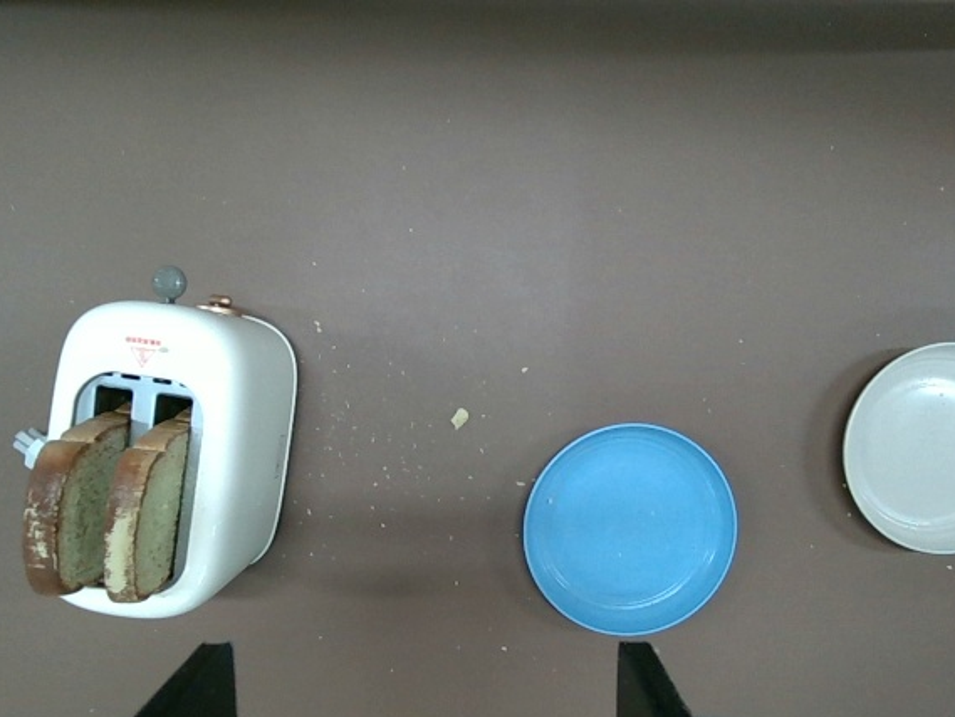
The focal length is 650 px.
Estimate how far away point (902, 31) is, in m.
0.592
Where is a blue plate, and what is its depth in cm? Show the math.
Pixel: (628, 521)
Edge pixels: (524, 529), (735, 529)
Size in the image = 735 - 524 = 211 px
Real size ≈ 19.7 cm
Distance from the camera = focal length * real size / size in the image = 650 * 19.7 / 211 = 60.7 cm
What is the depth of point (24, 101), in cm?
57.8
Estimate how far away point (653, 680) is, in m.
0.128
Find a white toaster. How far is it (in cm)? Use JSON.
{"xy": [212, 360], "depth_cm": 44.2}
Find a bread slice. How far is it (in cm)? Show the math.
Pixel: (73, 469)
Edge pixels: (53, 595), (85, 420)
Size in the image = sqrt((85 - 53)^2 + (595 - 420)^2) = 178 px
Real size ≈ 10.9 cm
Distance from the camera = focal length * real size / size in the image = 650 * 10.9 / 178 = 39.8 cm
